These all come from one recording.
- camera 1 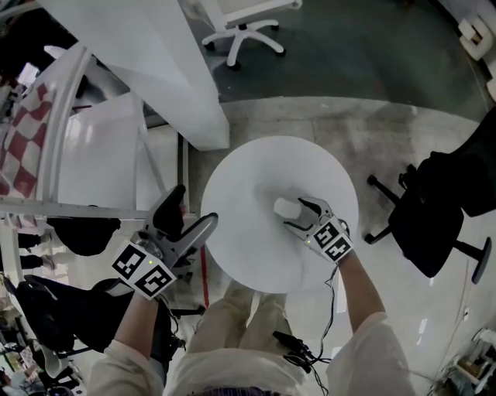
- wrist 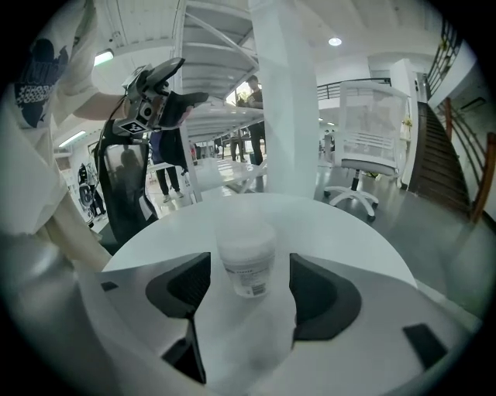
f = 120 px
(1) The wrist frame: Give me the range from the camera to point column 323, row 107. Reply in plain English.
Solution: That's 4012 millimeters.
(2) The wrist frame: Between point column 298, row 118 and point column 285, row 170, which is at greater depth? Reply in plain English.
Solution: Looks like point column 285, row 170.
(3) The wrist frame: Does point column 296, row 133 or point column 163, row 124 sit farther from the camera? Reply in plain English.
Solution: Looks like point column 296, row 133.
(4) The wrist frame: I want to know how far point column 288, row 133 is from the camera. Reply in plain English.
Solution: The depth is 511 millimeters.
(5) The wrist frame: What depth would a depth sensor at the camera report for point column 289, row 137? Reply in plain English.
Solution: Point column 289, row 137 sits about 513 millimeters away.
